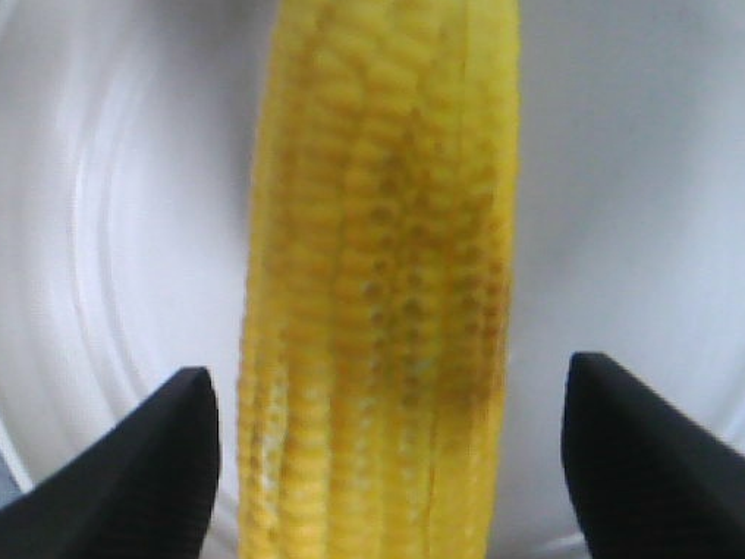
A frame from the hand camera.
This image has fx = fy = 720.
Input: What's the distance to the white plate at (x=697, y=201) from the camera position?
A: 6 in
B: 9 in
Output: A
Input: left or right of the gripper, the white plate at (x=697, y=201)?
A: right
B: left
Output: A
